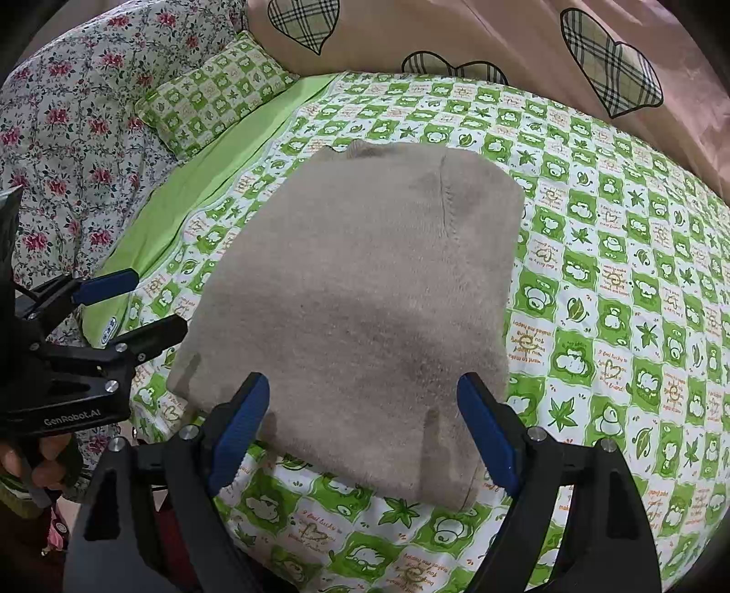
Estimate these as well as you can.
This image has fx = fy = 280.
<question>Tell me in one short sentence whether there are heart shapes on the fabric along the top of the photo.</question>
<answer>Yes, there are heart shapes on that fabric.</answer>
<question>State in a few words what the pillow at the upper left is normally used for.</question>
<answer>Resting the head on</answer>
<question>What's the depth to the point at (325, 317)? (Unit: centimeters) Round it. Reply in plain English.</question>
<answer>The camera is 16 cm from the point at (325, 317).</answer>
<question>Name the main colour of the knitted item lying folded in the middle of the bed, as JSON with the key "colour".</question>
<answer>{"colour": "beige"}</answer>
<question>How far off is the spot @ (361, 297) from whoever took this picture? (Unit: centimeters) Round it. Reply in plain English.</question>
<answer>Close to 16 cm.</answer>
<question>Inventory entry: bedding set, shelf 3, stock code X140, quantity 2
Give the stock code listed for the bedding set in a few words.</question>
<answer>Stock code X140</answer>
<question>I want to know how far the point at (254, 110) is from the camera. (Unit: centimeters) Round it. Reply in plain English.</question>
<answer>About 49 cm.</answer>
